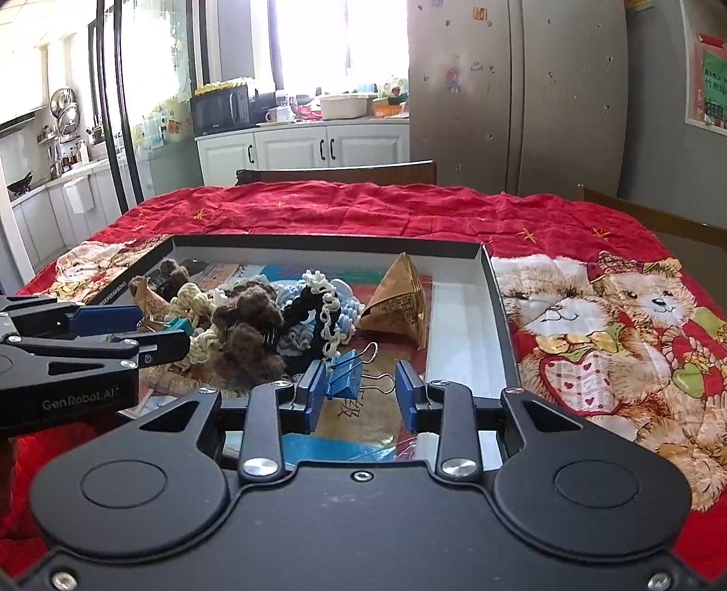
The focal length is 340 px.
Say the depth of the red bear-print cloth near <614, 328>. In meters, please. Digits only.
0.219
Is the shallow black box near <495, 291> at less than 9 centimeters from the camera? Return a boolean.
False
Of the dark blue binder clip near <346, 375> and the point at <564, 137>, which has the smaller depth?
dark blue binder clip near <346, 375>
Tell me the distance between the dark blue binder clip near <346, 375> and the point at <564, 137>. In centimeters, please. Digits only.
135.3
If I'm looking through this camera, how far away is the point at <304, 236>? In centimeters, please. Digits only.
30.2
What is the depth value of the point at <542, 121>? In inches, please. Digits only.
41.1
